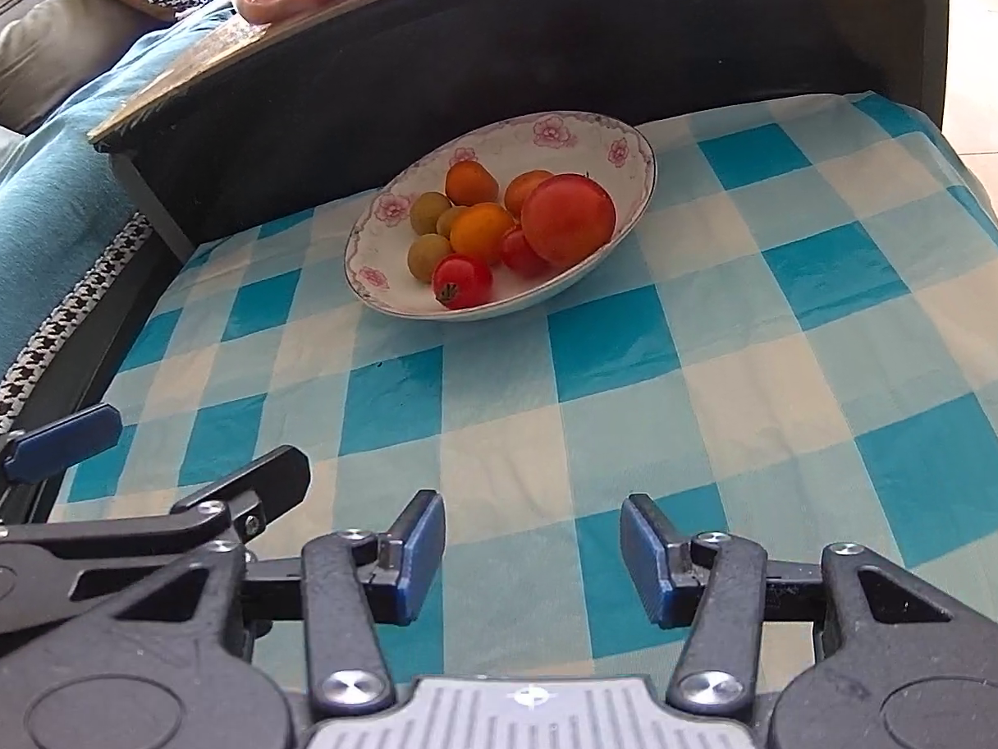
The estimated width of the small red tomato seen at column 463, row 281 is 30 mm.
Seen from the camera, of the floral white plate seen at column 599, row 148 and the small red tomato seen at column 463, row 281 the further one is the floral white plate.
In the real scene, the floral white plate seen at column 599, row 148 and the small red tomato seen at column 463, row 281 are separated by 133 mm, point to point.
